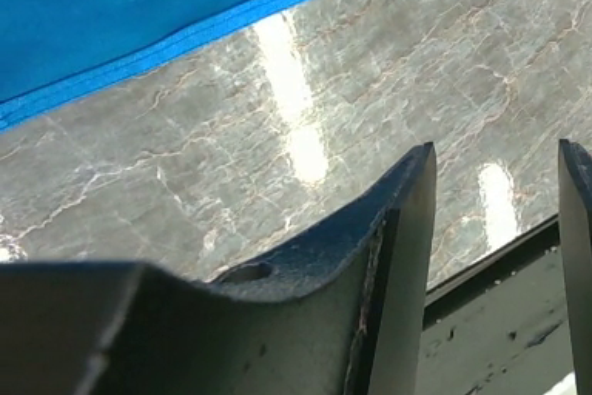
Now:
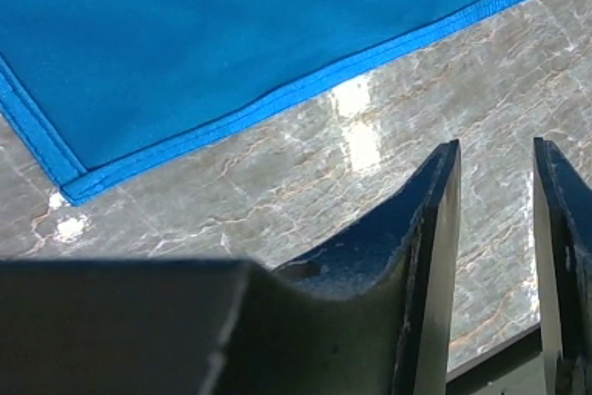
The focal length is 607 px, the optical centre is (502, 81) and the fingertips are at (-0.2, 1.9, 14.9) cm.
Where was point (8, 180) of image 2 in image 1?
out of view
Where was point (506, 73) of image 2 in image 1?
[428, 8]
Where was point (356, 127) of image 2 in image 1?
[284, 60]
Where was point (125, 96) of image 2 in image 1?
[26, 29]
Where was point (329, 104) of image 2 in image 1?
[255, 36]
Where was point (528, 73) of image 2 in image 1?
[449, 9]
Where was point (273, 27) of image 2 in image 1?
out of view
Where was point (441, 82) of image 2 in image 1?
[365, 16]
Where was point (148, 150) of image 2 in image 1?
[54, 86]
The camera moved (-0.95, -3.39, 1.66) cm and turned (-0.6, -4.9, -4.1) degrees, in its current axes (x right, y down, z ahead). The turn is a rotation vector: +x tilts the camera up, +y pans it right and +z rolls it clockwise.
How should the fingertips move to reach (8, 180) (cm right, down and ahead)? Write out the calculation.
In image 1: out of view, so can't triangulate
Depth ~ 17.5 cm
Right of the camera ~ -14.5 cm
Down from the camera ~ 2.9 cm
From the fingertips = (right, down, depth) - fingertips = (-14.5, 2.9, 17.5) - (-0.2, 1.9, 14.9) = (-14.3, 1.0, 2.6) cm
Between the fingers? no
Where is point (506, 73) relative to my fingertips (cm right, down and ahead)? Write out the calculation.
In image 1: (428, 8)
Lens distortion: small
Without the rotation = (428, 8) rotated by (0.6, 4.9, 4.1) degrees = (486, -1)
Disparity in y = -1 - 73 = -74 px
Pixels from centre = -1 - 81 = -82 px
Depth = (focal length * move down - pixels from centre * move ahead) / disparity = (607 * (-3.39) - (-82) * 1.66) / (-74) = (-2057.73 - (-136.12)) / (-74) = -1921.61 / (-74) = 26.0 cm
Right of the camera = (x - centre x) * depth / focal length = (506 - 502) * 26.0 / 607 = 0.2 cm
Down from the camera = (y - centre y) * depth / focal length = (73 - 81) * 26.0 / 607 = -0.3 cm
From the fingertips = (right, down, depth) - fingertips = (0.2, -0.3, 26.0) - (-0.2, 1.9, 14.9) = (0.4, -2.2, 11.1) cm
Between the fingers? no
